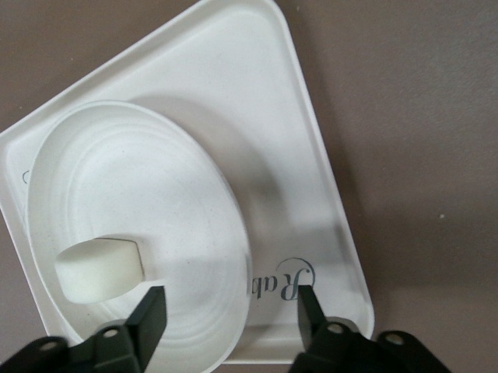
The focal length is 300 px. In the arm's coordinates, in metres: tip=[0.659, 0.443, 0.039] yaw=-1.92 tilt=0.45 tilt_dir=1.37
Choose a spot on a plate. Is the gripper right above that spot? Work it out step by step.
Plate: pixel (118, 172)
Spot straight below the gripper: (259, 268)
Error right in the image ≈ -0.113 m
Error up in the image ≈ 0.059 m
Image right, in the arm's axes = (cos(yaw), sin(yaw)) = (cos(-1.92), sin(-1.92)) = (-0.342, -0.940)
Image up, in the arm's axes = (-sin(yaw), cos(yaw)) = (0.940, -0.342)
Move = error right · image right + error up · image up = -0.113 · (-0.342, -0.940) + 0.059 · (0.940, -0.342) = (0.094, 0.086) m
Goal = tip + move = (0.659, 0.443) + (0.094, 0.086) = (0.753, 0.529) m
Length of the move = √(0.094² + 0.086²) = 0.127 m
Lined up (within 0.02 m)? 0.127 ≥ 0.02, so no
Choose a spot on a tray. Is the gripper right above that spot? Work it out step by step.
Tray: pixel (219, 70)
Spot straight below the gripper: (259, 268)
Error right in the image ≈ -0.025 m
Error up in the image ≈ 0.126 m
Image right, in the arm's axes = (cos(yaw), sin(yaw)) = (cos(-1.92), sin(-1.92)) = (-0.342, -0.940)
Image up, in the arm's axes = (-sin(yaw), cos(yaw)) = (0.940, -0.342)
Move = error right · image right + error up · image up = -0.025 · (-0.342, -0.940) + 0.126 · (0.940, -0.342) = (0.127, -0.020) m
Goal = tip + move = (0.659, 0.443) + (0.127, -0.020) = (0.786, 0.423) m
Length of the move = √(0.127² + (-0.020)²) = 0.129 m
Lined up (within 0.02 m)? 0.129 ≥ 0.02, so no
